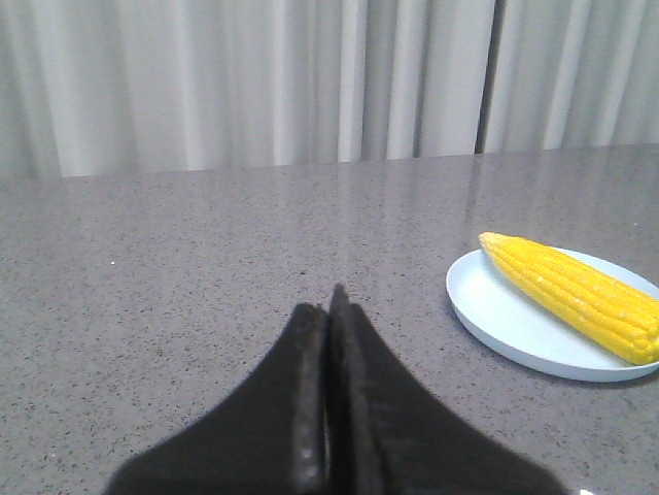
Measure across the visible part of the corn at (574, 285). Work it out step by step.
Real span ≈ 5.1 cm
Endpoints: (559, 317), (585, 264)
Span in pixels = √((585 - 559)² + (317 - 264)²) = 59 px
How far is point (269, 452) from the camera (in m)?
0.062
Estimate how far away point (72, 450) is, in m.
0.301
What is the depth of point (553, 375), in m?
0.365
